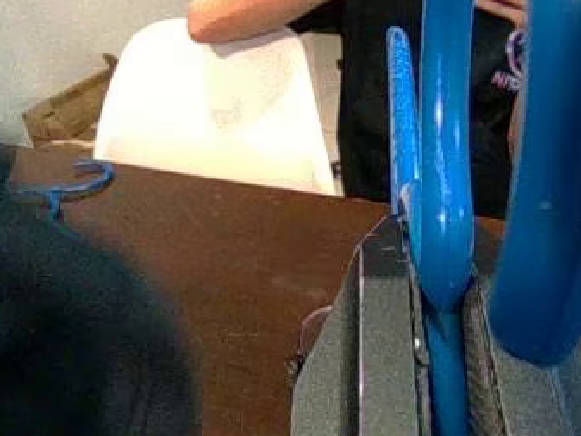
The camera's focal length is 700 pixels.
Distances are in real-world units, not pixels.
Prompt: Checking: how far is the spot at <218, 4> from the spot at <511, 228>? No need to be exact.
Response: 0.78 m

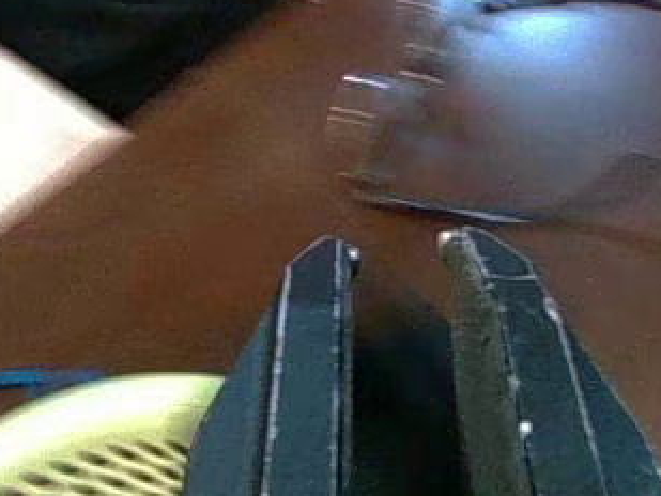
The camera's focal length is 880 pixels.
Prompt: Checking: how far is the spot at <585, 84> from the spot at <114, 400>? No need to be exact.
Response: 0.23 m

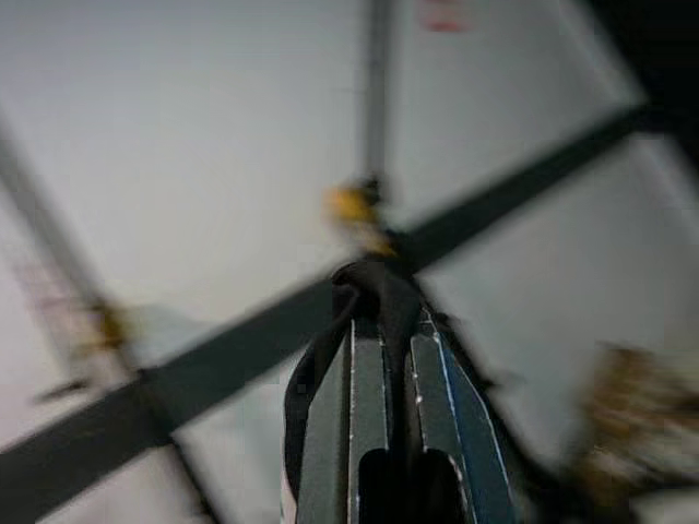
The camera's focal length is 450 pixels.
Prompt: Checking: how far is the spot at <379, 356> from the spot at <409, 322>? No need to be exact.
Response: 0.01 m

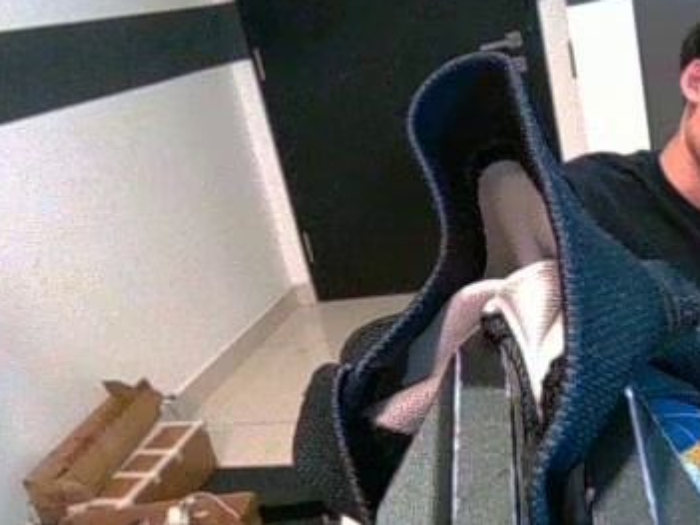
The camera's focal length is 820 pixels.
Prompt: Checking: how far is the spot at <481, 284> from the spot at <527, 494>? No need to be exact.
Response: 0.04 m

